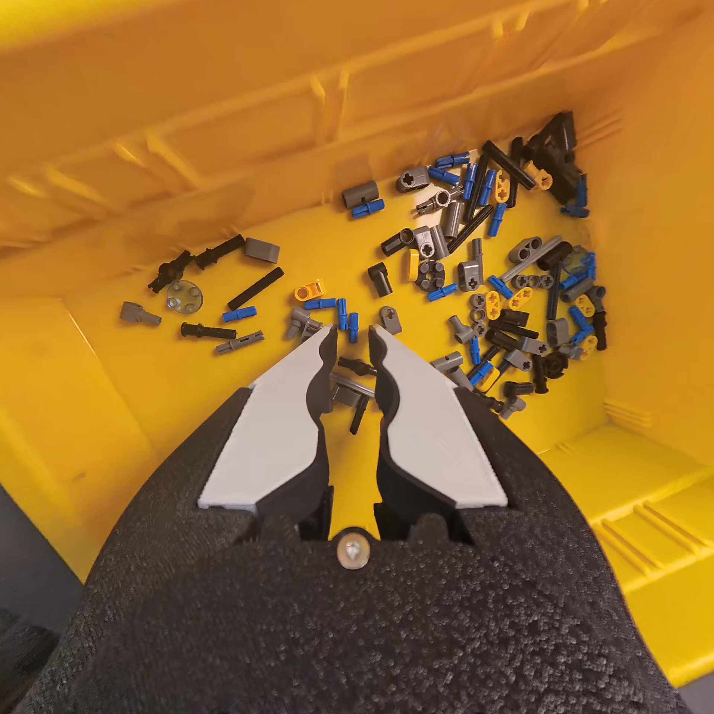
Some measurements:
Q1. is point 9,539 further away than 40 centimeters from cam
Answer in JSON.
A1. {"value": false}

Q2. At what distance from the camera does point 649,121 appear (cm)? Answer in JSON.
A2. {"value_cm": 12}

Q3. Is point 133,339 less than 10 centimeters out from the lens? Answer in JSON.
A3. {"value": false}

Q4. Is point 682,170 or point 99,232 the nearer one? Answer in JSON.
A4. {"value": "point 99,232"}

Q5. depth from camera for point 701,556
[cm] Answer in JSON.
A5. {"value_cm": 12}

